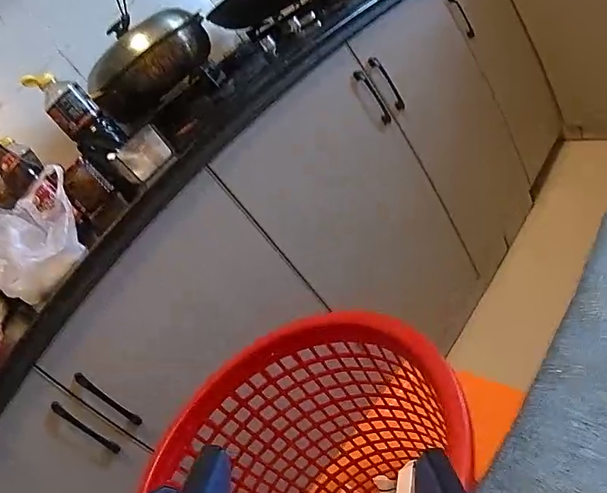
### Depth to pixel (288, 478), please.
approximately 30.7 cm

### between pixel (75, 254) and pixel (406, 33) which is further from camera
pixel (406, 33)

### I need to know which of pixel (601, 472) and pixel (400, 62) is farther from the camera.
pixel (400, 62)

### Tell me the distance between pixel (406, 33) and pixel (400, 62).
approximately 8.5 cm

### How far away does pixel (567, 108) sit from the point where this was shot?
approximately 140.1 cm

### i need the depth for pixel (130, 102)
approximately 88.9 cm

